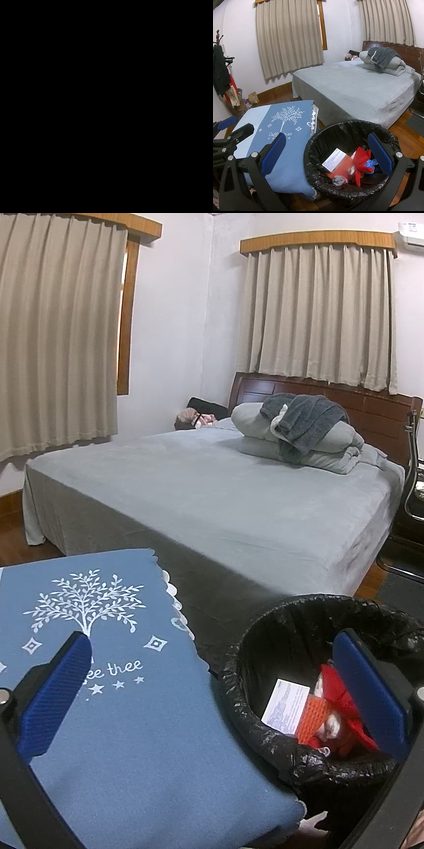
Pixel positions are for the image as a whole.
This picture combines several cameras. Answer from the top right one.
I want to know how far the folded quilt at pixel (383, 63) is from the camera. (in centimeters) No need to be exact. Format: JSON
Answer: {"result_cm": 107}
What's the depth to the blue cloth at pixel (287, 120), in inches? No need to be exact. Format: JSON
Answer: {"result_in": 21}
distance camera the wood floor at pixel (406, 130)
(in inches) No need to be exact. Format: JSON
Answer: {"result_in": 31}
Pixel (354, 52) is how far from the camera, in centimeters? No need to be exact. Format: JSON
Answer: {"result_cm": 254}
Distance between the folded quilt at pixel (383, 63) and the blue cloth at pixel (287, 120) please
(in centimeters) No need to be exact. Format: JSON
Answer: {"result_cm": 136}
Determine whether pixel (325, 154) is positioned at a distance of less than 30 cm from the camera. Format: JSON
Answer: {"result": false}
